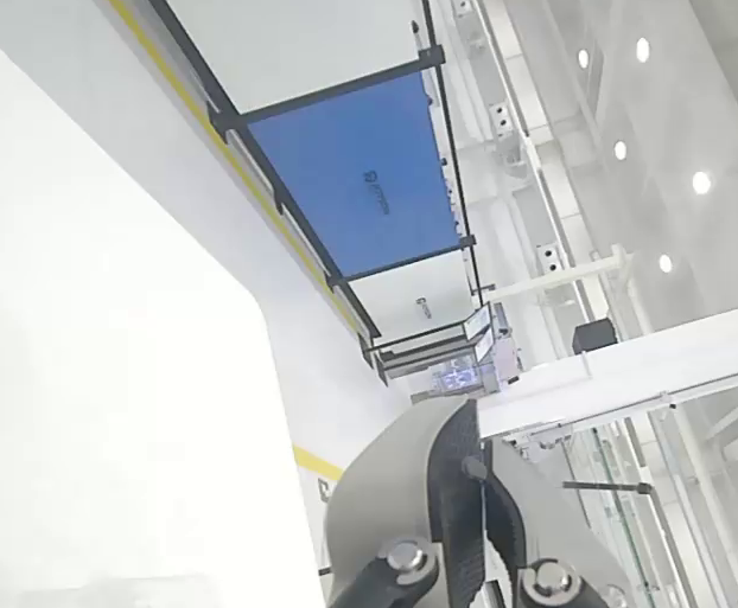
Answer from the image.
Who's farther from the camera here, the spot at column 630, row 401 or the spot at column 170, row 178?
spot at column 630, row 401
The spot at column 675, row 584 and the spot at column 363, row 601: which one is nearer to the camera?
spot at column 363, row 601
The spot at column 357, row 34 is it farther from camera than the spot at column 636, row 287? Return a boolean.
False
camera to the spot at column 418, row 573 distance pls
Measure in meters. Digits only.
0.08
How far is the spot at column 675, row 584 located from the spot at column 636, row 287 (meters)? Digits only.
2.79
